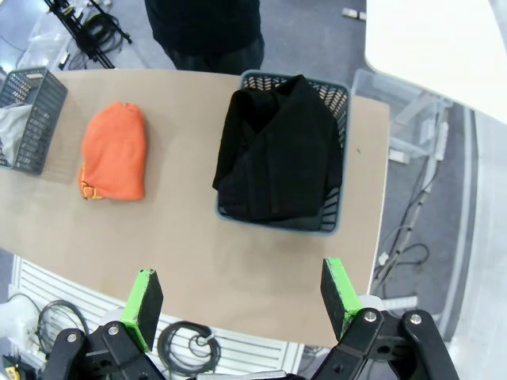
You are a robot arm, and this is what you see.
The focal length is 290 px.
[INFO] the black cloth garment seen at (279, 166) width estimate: 221 mm
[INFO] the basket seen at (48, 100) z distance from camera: 635 mm
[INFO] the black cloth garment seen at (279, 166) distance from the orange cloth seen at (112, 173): 398 mm
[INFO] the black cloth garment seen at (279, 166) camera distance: 449 mm
